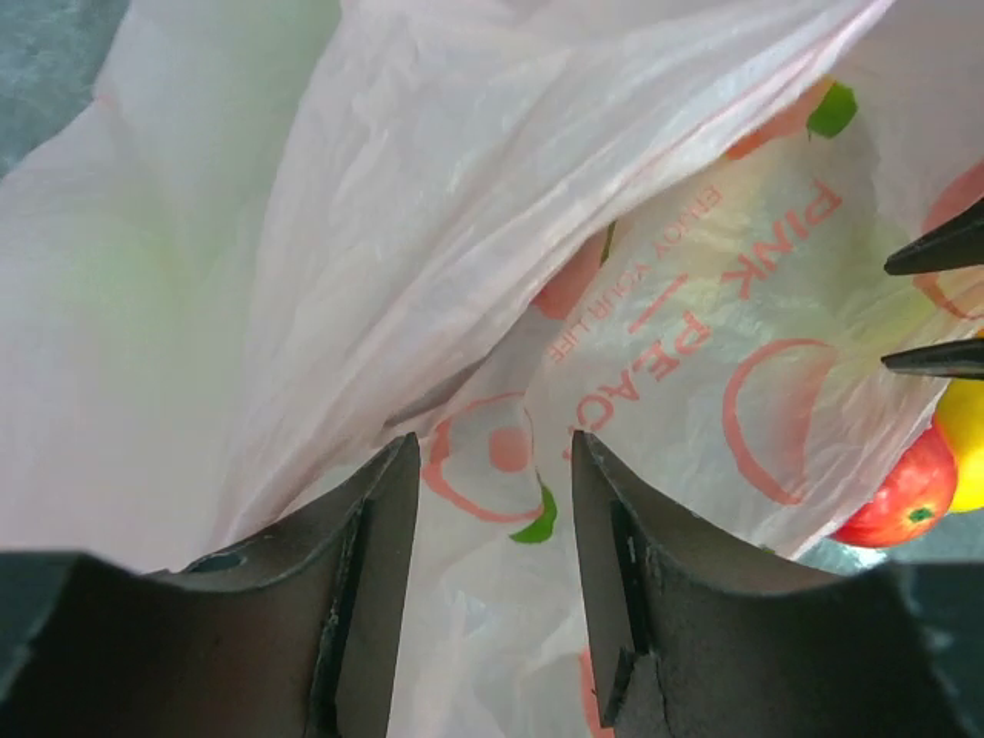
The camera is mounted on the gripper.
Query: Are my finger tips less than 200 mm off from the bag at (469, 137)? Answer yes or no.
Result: yes
